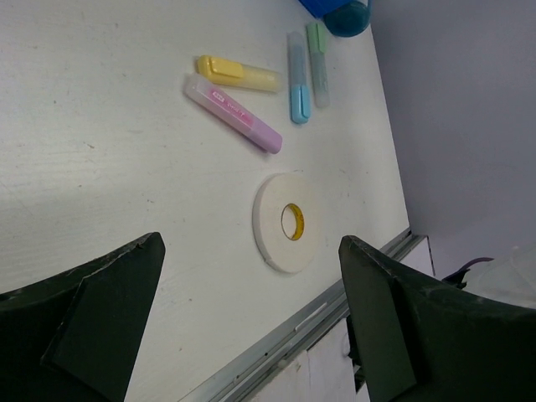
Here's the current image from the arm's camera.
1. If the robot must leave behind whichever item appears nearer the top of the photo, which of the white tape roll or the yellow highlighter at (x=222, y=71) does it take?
the white tape roll
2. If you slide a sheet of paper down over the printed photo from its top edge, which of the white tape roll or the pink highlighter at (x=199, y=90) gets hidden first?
the pink highlighter
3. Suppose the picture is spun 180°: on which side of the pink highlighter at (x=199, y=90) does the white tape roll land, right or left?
left
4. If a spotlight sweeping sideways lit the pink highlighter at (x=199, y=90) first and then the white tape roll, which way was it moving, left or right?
right
